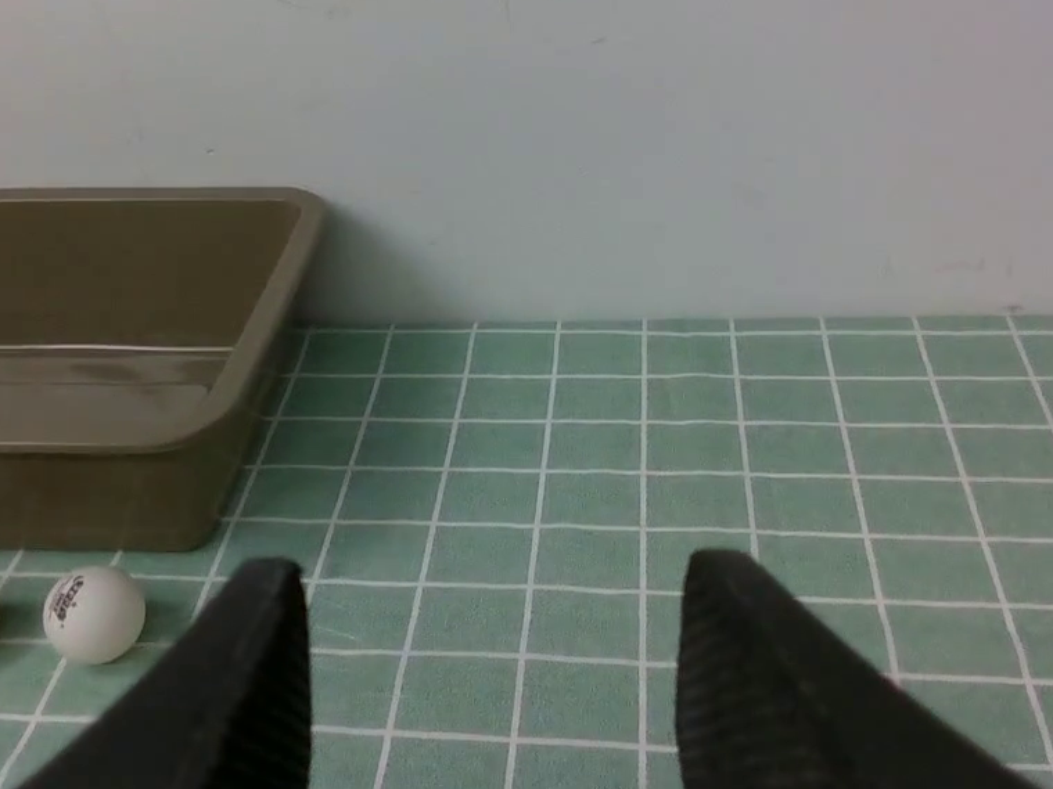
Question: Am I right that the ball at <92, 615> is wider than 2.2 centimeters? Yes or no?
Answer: Yes

